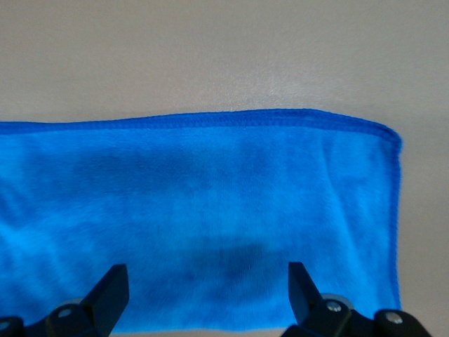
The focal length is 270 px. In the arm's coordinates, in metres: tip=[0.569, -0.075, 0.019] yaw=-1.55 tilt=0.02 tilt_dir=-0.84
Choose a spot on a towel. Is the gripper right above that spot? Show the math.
Towel: pixel (208, 200)
Where the gripper would land: (209, 257)
Error right in the picture ≈ 0.000 m
Error up in the picture ≈ 0.038 m
Picture right, in the arm's axes = (cos(yaw), sin(yaw)) = (cos(-1.55), sin(-1.55)) = (0.021, -1.000)
Picture up, in the arm's axes = (-sin(yaw), cos(yaw)) = (1.000, 0.021)
Move = error right * picture right + error up * picture up = 0.000 * (0.021, -1.000) + 0.038 * (1.000, 0.021) = (0.038, 0.001) m
Goal = tip + move = (0.569, -0.075) + (0.038, 0.001) = (0.607, -0.074) m
Length of the move = sqrt(0.038^2 + 0.001^2) = 0.038 m
Lined up (within 0.02 m)? 0.038 >= 0.02, so no
